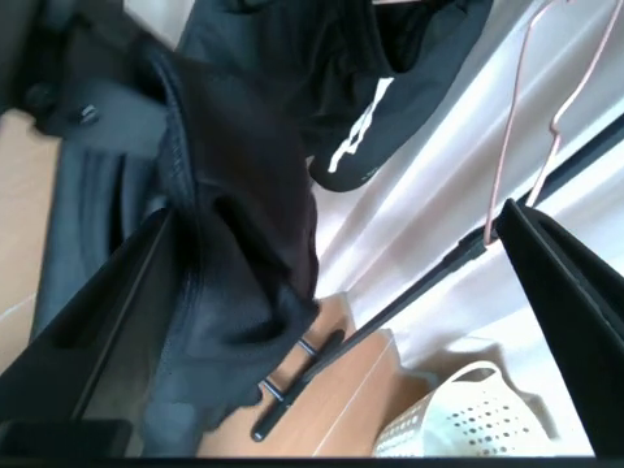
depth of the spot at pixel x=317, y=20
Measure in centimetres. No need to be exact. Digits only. 40
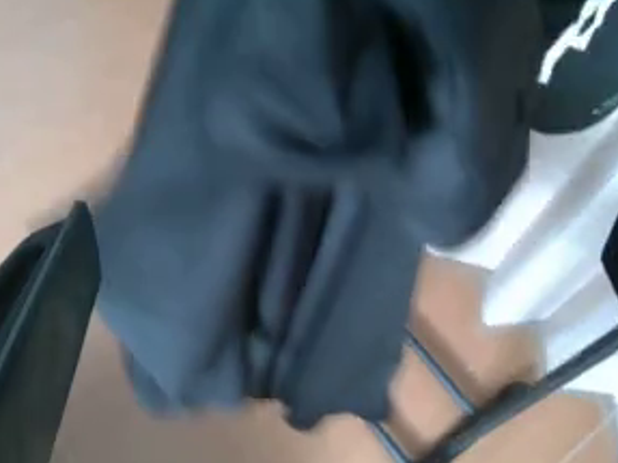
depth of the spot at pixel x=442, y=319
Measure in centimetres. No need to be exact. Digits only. 131
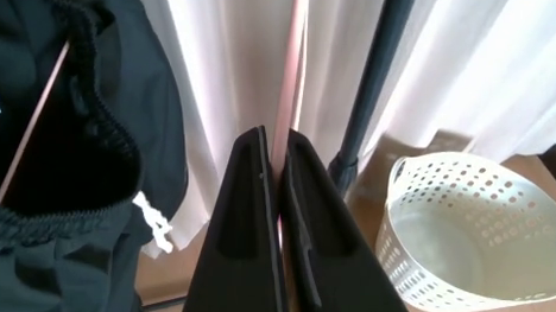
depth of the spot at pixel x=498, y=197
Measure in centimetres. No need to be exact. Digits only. 111
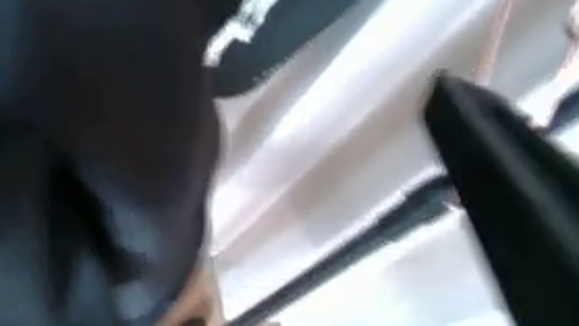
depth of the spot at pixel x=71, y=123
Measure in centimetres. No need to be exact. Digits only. 13
